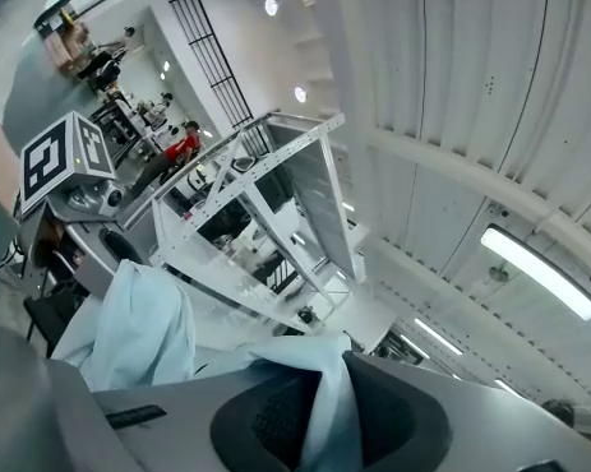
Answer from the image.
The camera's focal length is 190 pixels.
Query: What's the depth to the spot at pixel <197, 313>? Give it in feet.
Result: 4.3 feet
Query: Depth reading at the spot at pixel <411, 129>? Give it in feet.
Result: 4.7 feet
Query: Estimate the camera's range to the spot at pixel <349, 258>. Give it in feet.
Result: 6.1 feet
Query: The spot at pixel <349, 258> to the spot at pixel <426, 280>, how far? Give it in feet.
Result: 5.6 feet
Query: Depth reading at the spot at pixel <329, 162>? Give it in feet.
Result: 3.3 feet
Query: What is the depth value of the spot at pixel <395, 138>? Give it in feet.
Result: 5.1 feet
